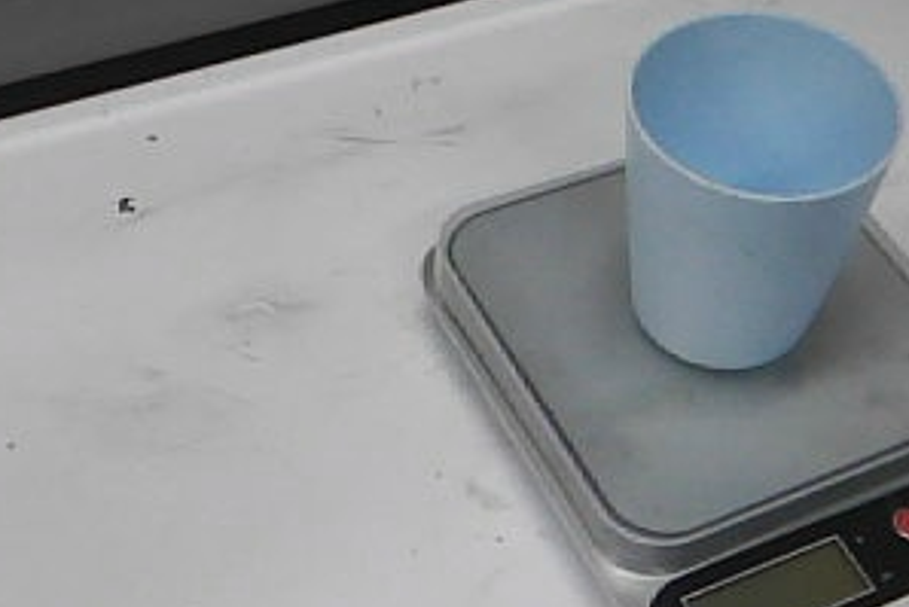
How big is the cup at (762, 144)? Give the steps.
True size ~ 9.9 cm
Opposite edges: (762, 16), (762, 364)
Size in the image = 364 - 16 = 348 px
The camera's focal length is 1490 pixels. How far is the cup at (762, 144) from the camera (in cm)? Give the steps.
Distance from the camera = focal length * true size / size in the image = 1490 * 9.9 / 348 = 42.4 cm
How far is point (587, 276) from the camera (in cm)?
47.5
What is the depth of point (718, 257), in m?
0.408
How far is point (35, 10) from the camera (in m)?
0.535
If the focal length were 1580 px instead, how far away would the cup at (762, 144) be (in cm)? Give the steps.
Distance from the camera = focal length * true size / size in the image = 1580 * 9.9 / 348 = 44.9 cm
